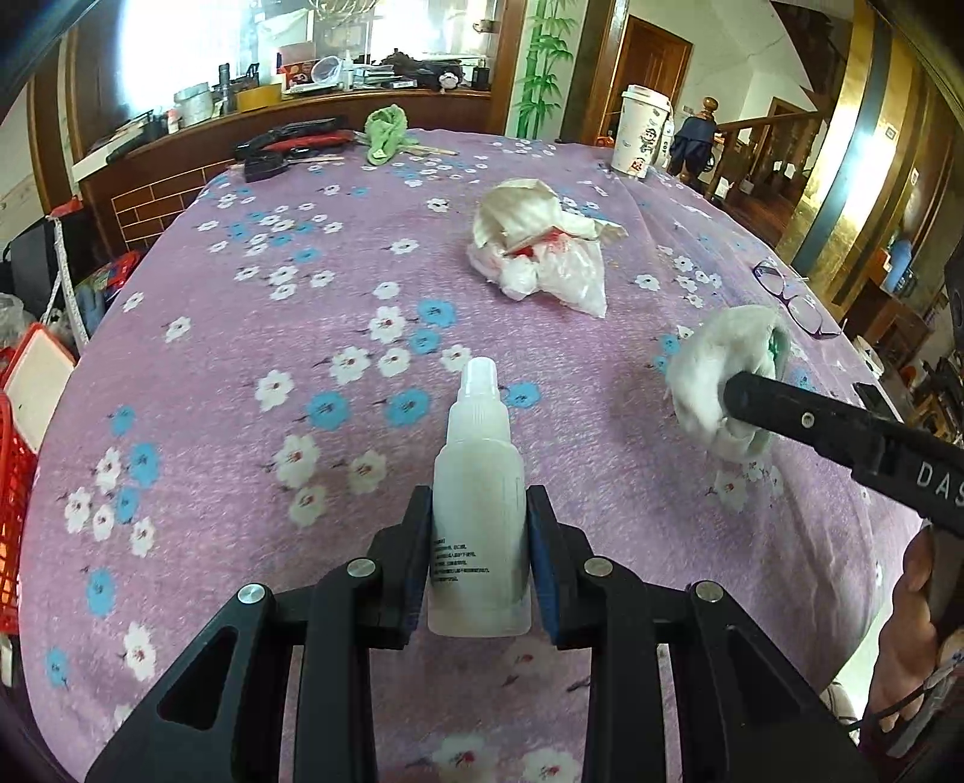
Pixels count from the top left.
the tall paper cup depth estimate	19.0 inches.
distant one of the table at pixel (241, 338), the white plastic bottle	The table.
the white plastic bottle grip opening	1.1 inches.
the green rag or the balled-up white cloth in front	The balled-up white cloth.
